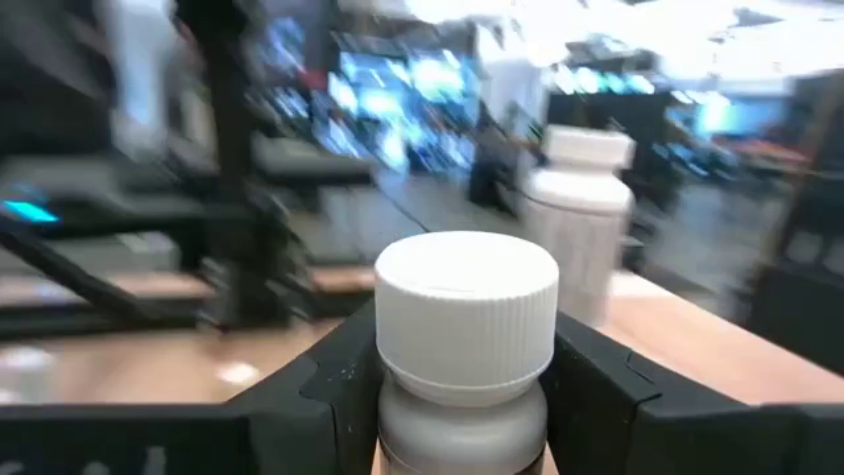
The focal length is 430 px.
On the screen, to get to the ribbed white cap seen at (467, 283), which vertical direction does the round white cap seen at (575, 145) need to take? down
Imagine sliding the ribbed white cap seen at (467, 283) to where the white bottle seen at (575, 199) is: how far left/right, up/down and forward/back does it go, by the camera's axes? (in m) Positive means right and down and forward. (0.086, -0.031, 0.187)
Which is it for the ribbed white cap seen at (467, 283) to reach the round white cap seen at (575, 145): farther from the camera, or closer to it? farther
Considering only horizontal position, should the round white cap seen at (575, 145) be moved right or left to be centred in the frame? left
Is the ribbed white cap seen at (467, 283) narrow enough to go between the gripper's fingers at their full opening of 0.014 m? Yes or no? No.
